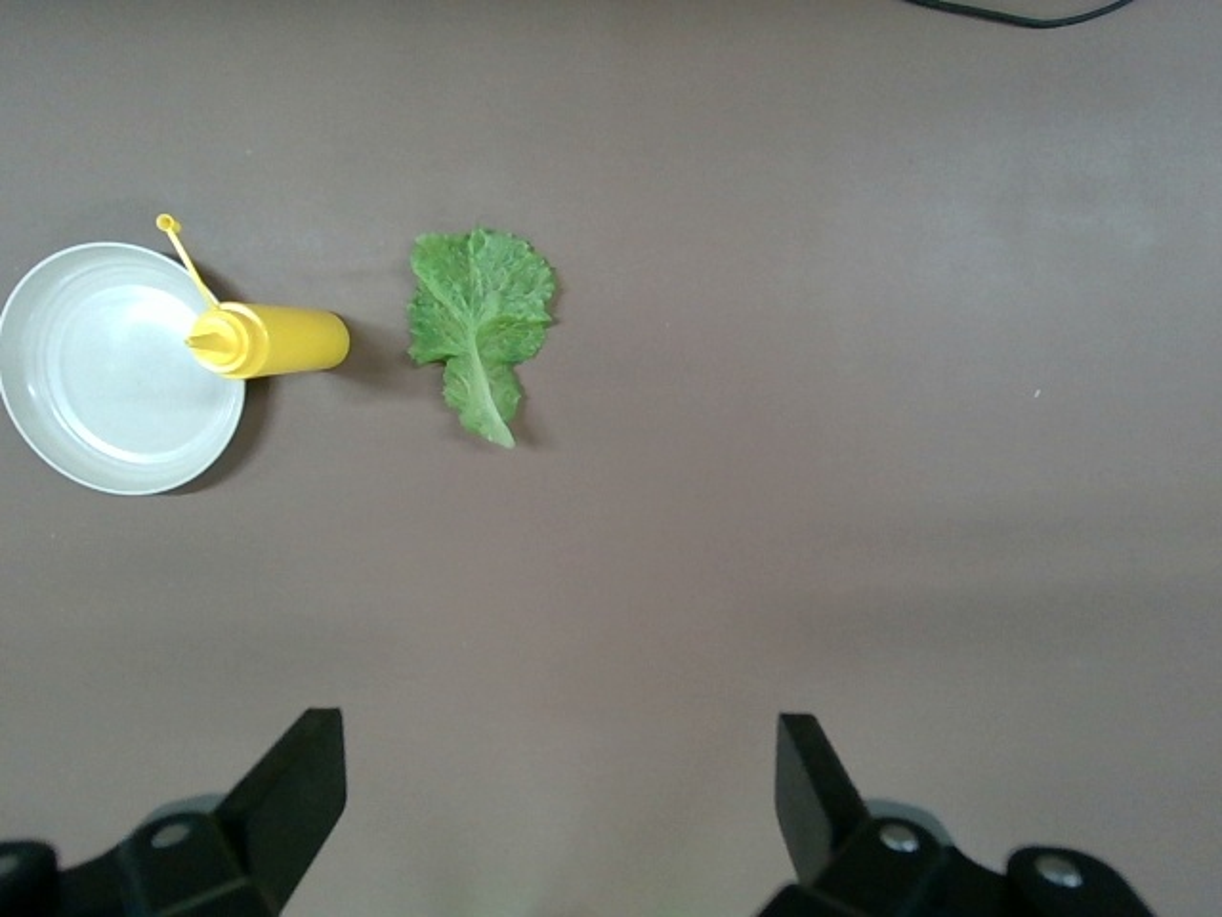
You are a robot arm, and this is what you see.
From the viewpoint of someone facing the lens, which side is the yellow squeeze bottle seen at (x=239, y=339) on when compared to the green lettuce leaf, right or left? Right
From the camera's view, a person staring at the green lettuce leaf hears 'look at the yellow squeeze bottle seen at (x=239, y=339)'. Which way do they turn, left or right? Left
